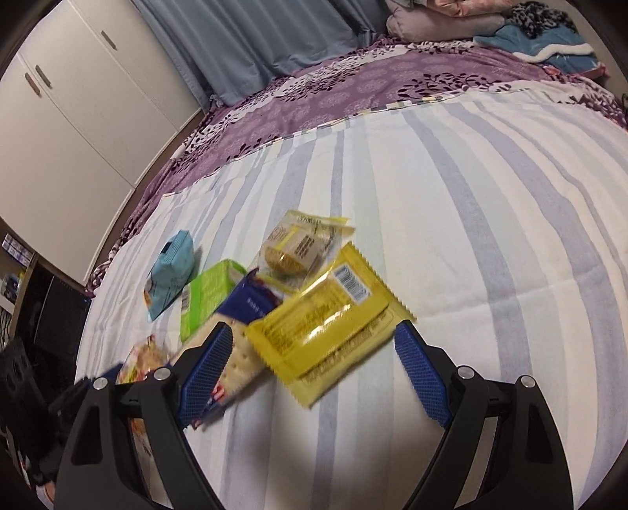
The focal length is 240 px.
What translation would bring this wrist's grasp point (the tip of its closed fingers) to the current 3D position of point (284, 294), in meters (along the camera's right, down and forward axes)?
(-0.018, -0.015, 0.014)

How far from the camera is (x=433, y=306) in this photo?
4.61 inches

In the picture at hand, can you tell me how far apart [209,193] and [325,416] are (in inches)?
15.57

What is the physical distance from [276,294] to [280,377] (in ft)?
0.160

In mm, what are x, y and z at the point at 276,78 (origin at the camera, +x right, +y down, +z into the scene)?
(-205, -998, 1058)

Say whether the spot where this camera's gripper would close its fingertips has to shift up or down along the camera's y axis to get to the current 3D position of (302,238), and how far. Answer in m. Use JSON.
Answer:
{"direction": "up", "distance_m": 0.049}

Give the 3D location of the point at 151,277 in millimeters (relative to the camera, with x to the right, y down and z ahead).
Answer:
(-168, 20, 211)

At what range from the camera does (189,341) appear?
134 millimetres

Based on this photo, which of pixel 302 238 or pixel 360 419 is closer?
pixel 360 419

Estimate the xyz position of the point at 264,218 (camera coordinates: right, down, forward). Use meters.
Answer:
(-0.050, -0.041, 0.240)

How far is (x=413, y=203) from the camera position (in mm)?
164

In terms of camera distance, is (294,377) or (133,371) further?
(133,371)

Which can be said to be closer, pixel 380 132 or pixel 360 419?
pixel 360 419

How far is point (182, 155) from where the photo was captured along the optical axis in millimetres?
941

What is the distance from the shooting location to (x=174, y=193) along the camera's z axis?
66.7 cm

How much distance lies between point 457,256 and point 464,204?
0.045 m

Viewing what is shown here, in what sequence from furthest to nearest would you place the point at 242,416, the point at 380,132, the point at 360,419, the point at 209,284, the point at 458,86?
the point at 458,86 > the point at 380,132 > the point at 209,284 > the point at 242,416 > the point at 360,419

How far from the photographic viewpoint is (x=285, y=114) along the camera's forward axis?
0.637 m

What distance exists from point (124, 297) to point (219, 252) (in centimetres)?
25.7

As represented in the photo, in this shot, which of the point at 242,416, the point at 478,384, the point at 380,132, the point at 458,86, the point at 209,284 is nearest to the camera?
the point at 478,384

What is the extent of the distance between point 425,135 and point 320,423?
0.886 ft

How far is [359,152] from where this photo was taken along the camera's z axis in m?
0.242

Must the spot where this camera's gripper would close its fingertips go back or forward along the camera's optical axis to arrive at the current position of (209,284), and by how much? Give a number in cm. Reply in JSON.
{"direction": "forward", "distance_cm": 4.9}

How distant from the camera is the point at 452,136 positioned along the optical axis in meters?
0.194

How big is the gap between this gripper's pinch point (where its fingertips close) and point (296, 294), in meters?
0.022

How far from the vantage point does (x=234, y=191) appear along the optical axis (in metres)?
0.334

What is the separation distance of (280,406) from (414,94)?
61.1 cm
